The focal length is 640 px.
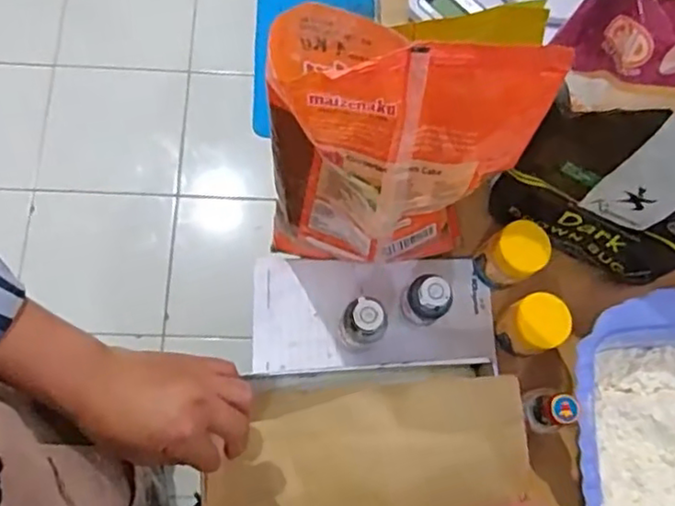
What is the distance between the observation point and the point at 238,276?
1.49 metres

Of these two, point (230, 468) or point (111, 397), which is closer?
point (111, 397)

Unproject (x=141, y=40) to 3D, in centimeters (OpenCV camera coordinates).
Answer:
(-51.8, -56.0, 169.0)

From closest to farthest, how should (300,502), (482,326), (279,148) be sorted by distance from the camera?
(279,148)
(300,502)
(482,326)

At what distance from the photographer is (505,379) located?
1.510 feet

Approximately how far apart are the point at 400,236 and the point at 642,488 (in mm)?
281

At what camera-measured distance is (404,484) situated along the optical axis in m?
0.49

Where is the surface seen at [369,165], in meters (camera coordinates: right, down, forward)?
(0.020, -0.054, 0.396)

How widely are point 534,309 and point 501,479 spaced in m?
0.13

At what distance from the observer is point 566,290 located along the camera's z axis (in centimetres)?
58.2

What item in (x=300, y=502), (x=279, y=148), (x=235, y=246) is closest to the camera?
(x=279, y=148)

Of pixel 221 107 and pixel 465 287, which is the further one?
pixel 221 107

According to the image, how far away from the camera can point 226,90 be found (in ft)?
4.83

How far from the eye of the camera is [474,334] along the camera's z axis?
0.56m

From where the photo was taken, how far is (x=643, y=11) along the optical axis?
46.2 centimetres

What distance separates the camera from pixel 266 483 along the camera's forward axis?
0.52m

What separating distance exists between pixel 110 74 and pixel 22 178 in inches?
12.99

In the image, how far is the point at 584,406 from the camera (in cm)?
48.4

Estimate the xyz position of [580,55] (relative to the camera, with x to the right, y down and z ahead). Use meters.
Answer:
(0.192, -0.156, 0.505)

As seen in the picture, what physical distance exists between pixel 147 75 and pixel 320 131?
3.968 feet

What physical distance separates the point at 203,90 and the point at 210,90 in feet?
0.05

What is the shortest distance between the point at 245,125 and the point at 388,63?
3.909 feet
